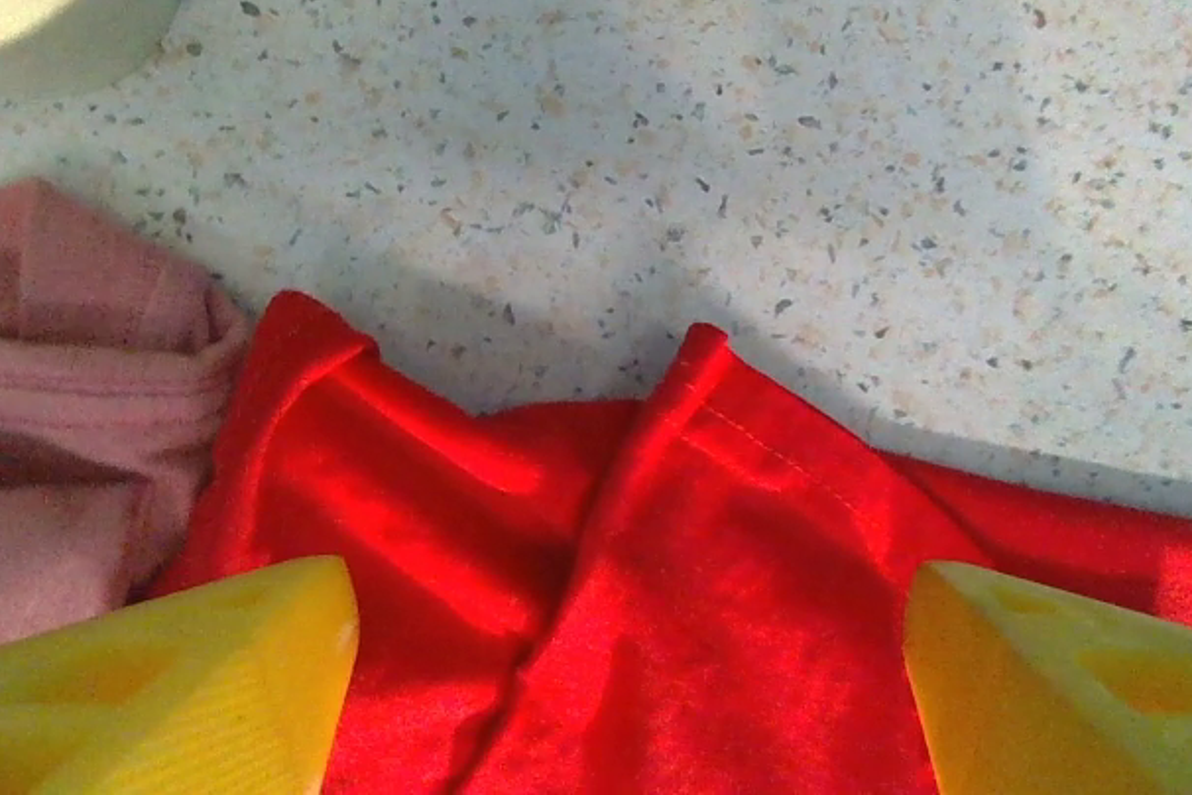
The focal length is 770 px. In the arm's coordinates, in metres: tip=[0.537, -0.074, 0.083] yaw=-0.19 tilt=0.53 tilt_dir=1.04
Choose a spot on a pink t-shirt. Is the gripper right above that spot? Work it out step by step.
Pink t-shirt: at (87, 402)
Going straight down, the gripper lands at: (571, 500)
Gap right in the image ≈ -0.082 m
Gap up in the image ≈ 0.021 m
Image right, in the arm's axes = (cos(yaw), sin(yaw)) = (cos(-0.19), sin(-0.19)) = (0.982, -0.189)
Image up, in the arm's axes = (-sin(yaw), cos(yaw)) = (0.189, 0.982)
Move = gap right × image right + gap up × image up = -0.082 × (0.982, -0.189) + 0.021 × (0.189, 0.982) = (-0.077, 0.036) m
Goal = tip + move = (0.537, -0.074) + (-0.077, 0.036) = (0.460, -0.038) m
Distance to move = √((-0.077)² + 0.036²) = 0.085 m
Lined up (within 0.02 m)? 0.085 ≥ 0.02, so no
